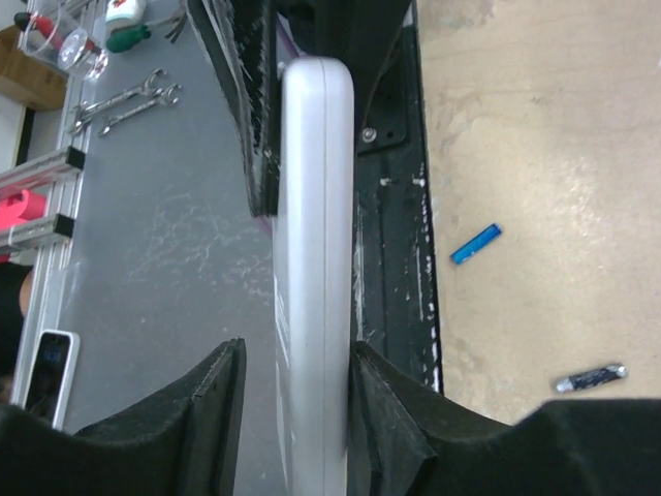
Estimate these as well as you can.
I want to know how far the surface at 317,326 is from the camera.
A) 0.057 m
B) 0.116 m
B

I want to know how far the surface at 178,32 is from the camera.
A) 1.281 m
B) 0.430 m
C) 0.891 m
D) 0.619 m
D

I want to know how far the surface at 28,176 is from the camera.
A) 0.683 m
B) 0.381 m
A

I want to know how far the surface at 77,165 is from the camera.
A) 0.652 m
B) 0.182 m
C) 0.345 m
A

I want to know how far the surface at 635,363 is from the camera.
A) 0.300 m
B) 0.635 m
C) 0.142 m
A

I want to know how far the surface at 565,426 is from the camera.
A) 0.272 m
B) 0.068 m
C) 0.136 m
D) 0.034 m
D

